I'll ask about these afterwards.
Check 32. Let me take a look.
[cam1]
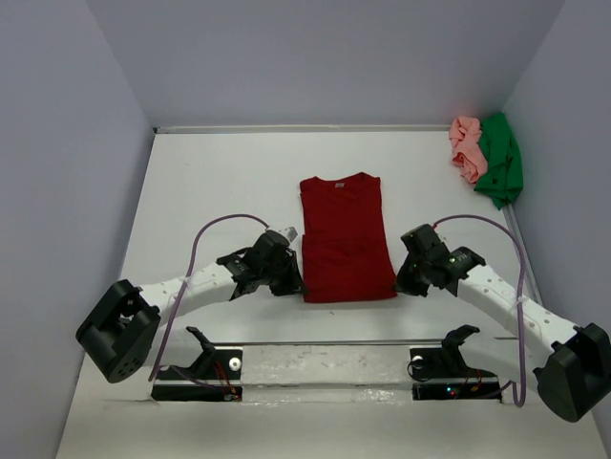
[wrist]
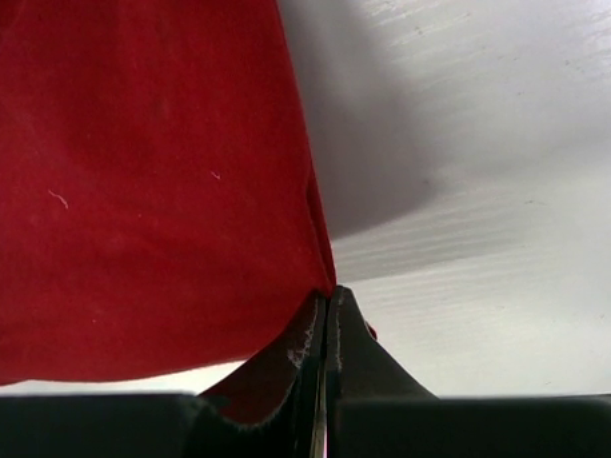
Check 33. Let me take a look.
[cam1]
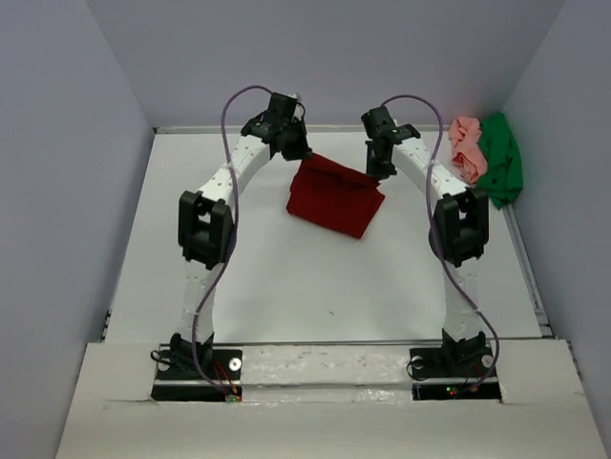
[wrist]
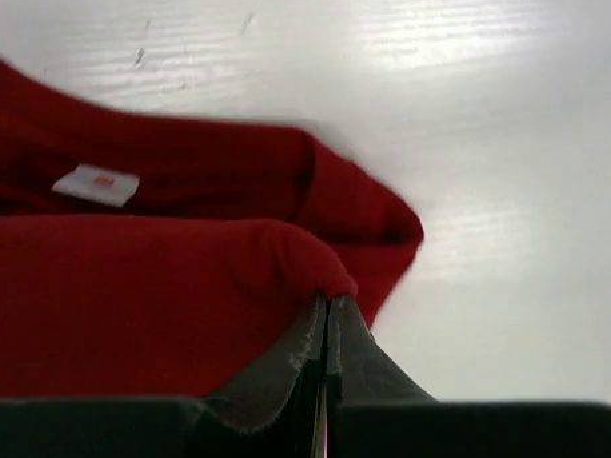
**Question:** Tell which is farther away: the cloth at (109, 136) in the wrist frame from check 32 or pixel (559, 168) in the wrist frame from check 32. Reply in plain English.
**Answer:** Farther: the cloth at (109, 136) in the wrist frame from check 32

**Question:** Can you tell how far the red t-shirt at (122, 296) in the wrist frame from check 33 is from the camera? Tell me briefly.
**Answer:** 20.1 cm.

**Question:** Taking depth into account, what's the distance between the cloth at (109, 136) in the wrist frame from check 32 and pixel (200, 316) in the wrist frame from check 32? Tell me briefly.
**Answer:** About 7.7 cm.

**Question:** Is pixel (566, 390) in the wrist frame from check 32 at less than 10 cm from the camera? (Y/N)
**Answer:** N

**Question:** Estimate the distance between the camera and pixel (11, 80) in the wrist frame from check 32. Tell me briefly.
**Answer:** Somewhere near 19.9 cm.

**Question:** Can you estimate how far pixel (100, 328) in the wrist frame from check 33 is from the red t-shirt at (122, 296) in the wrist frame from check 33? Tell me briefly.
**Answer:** Roughly 1.5 cm.

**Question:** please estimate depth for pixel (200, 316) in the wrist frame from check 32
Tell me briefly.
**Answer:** 21.7 cm, roughly.

